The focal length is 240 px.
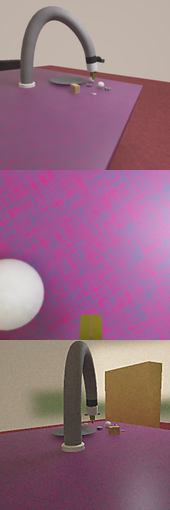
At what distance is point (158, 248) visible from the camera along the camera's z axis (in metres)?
0.149

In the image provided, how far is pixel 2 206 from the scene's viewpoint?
14.8cm

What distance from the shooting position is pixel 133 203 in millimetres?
148

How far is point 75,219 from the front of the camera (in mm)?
149

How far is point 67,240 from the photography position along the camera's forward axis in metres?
0.150

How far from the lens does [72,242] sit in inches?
5.89

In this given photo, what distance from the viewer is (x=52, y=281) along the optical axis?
152 millimetres
